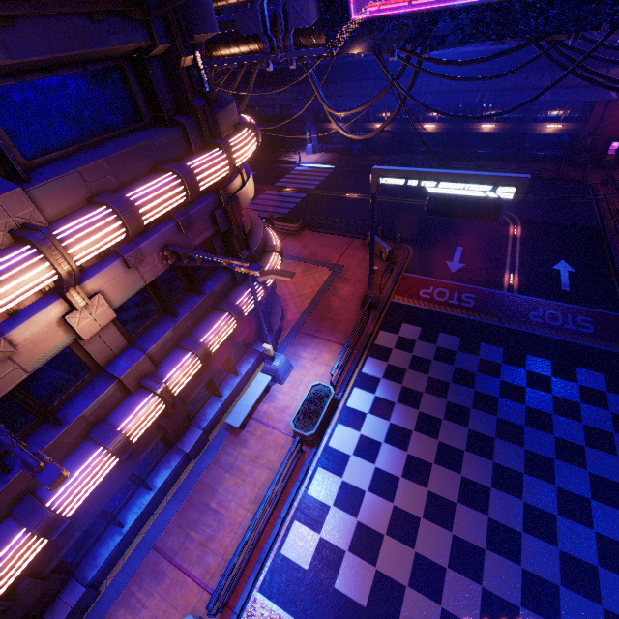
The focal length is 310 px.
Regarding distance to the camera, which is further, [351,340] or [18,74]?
[351,340]

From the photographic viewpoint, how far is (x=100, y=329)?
7.32 meters

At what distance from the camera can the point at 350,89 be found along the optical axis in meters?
31.6

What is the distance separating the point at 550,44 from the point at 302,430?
14.9 metres

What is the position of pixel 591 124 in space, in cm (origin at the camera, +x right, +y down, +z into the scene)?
(2296, -1508, 2520)

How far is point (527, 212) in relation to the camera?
22.5 metres

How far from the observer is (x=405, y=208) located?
82.0 ft

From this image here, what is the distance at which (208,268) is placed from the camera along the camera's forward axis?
1109cm

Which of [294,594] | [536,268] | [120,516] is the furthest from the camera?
[536,268]

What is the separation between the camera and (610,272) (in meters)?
17.1

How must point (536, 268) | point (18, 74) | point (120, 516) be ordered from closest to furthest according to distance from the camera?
point (18, 74)
point (120, 516)
point (536, 268)

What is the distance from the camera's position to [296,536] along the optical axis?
9.88 metres

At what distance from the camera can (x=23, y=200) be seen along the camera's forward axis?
218 inches

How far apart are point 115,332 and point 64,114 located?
501 cm

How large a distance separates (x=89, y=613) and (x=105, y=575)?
0.83 meters

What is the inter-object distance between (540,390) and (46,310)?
53.6 feet

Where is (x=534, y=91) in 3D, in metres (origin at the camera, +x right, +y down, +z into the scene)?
(17.68, -17.14, 24.33)

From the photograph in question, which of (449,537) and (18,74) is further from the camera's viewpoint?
(449,537)

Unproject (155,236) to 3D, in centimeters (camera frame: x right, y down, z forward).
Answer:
(-407, -192, 816)

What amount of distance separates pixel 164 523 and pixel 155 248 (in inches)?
357

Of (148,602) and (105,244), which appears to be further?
(148,602)

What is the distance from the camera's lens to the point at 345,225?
21891 mm

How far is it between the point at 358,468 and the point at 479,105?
32165 mm
